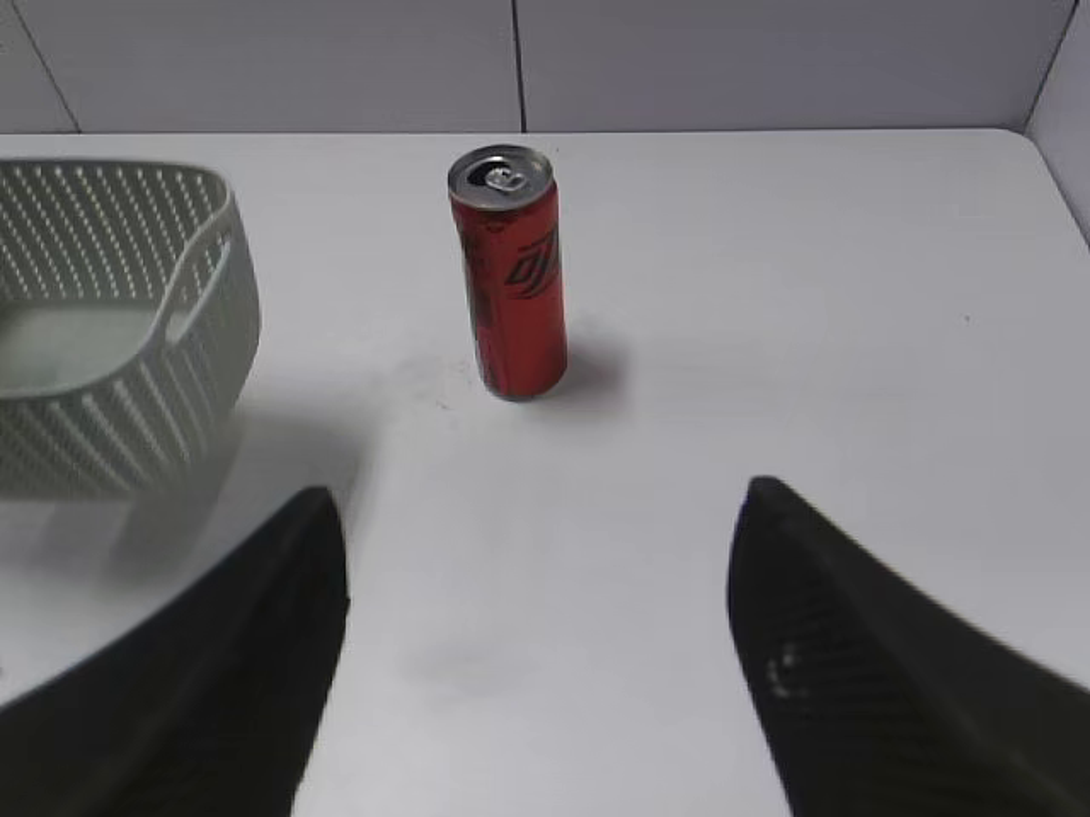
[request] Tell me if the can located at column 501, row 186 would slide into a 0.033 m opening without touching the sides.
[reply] no
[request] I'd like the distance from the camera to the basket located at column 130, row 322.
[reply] 46.3 cm
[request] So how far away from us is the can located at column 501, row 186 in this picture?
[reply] 40.3 cm
